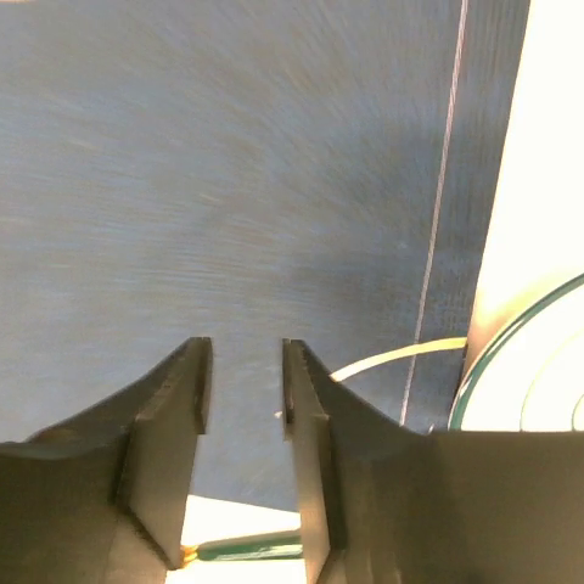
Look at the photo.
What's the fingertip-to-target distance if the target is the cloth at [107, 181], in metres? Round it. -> Roughly 0.10 m.
